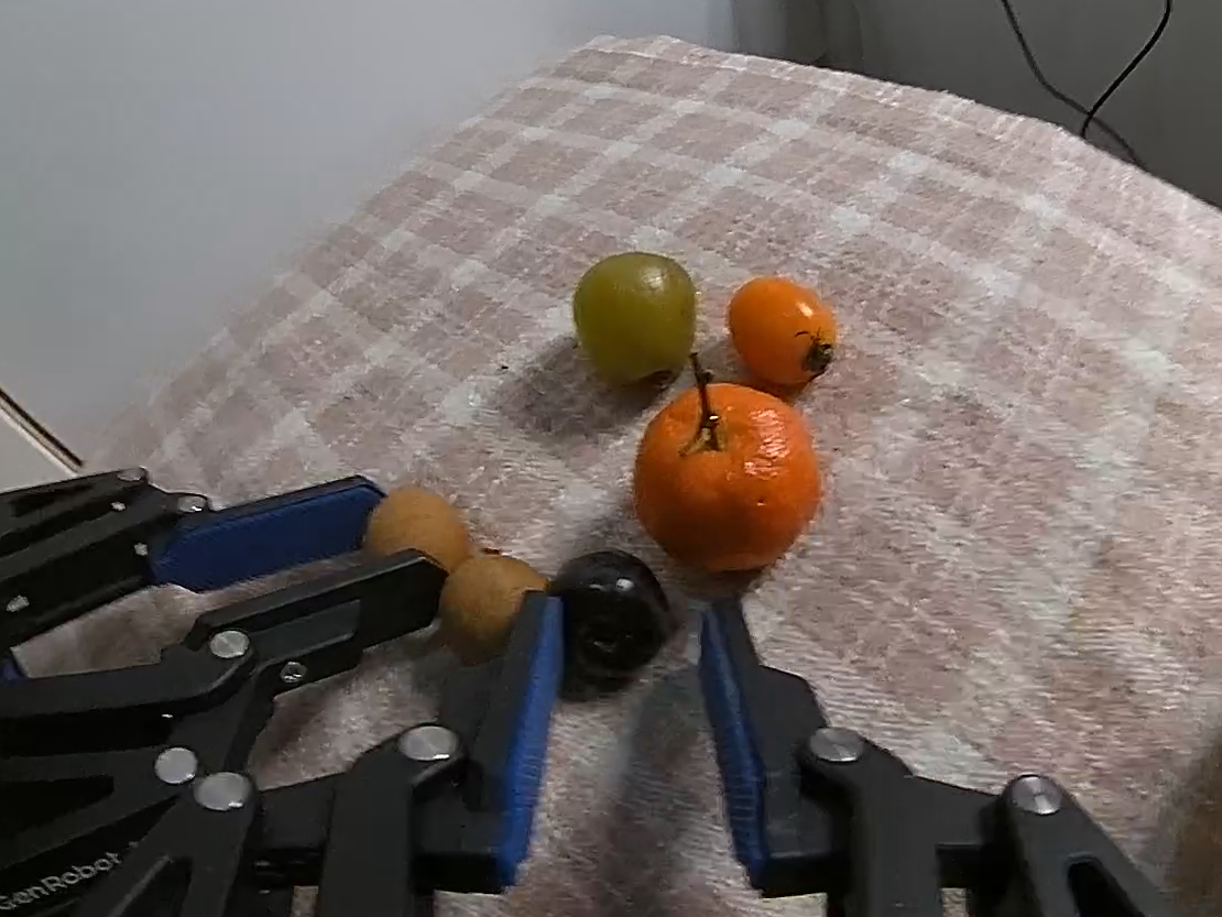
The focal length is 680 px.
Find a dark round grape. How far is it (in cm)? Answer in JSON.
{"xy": [614, 601], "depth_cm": 12.4}
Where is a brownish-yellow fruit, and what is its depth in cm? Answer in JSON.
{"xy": [486, 591], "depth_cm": 13.2}
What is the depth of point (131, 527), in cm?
12.6
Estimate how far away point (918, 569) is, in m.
0.127
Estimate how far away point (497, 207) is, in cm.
24.2
